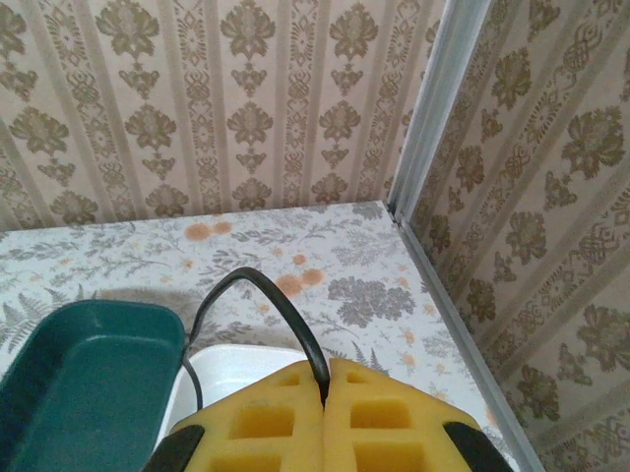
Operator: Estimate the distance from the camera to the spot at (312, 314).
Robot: 0.541m.
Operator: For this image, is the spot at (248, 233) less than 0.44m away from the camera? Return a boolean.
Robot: False
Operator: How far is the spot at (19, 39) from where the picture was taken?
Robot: 0.436m.
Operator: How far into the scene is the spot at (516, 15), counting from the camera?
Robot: 0.443m.
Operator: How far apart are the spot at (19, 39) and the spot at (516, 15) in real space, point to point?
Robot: 0.574m.
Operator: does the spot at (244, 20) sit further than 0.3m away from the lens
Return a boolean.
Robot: True
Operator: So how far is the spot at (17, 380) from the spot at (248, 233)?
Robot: 0.349m.
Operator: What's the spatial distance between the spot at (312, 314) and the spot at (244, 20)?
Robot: 0.394m.
